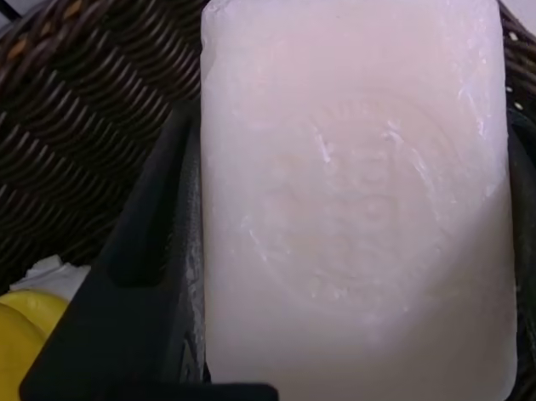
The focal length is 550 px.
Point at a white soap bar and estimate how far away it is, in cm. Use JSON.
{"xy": [360, 230], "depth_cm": 10.4}
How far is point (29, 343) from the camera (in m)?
0.15
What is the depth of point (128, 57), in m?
0.20
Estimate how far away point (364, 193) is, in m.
0.10
